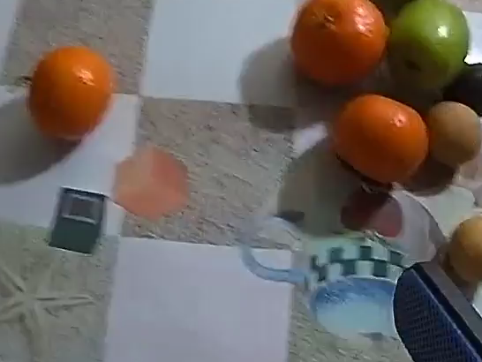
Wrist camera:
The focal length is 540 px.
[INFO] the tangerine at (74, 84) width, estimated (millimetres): 31
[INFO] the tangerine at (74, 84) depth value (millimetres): 203
